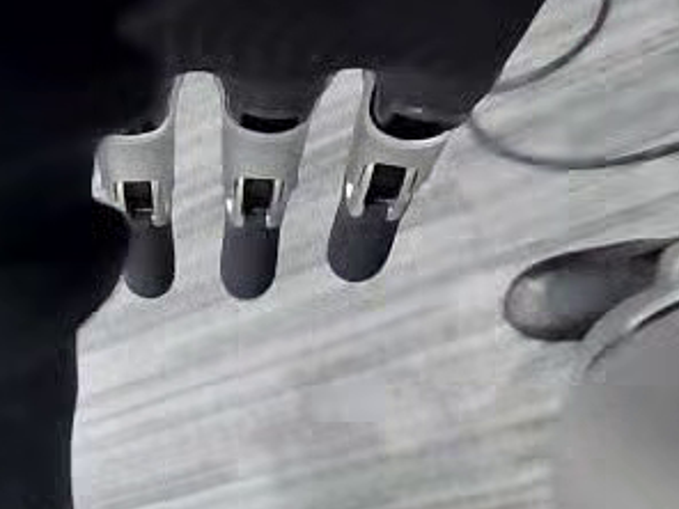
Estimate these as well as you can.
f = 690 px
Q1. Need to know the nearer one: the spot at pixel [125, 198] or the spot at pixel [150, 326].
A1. spot at pixel [125, 198]

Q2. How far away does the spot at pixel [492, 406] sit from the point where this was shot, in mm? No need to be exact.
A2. 573

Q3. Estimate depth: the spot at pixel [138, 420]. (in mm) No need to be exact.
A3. 647

